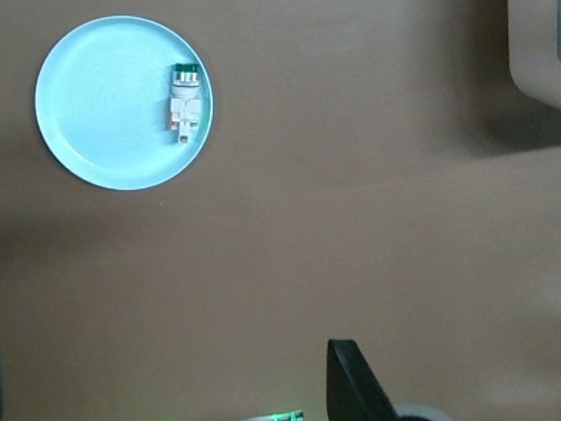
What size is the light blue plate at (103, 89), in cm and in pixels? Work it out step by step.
Real size: about 18.3 cm
Edges: (36, 102), (211, 102)
Apparent size = 211 - 36 = 175 px
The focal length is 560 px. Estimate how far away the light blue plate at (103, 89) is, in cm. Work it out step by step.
Depth = focal length * real size / apparent size = 560 * 18.3 / 175 = 58.6 cm
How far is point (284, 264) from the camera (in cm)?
64.9
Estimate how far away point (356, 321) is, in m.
0.67
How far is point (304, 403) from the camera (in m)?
0.70
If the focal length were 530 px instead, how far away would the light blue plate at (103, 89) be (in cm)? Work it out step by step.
Depth = focal length * real size / apparent size = 530 * 18.3 / 175 = 55.4 cm
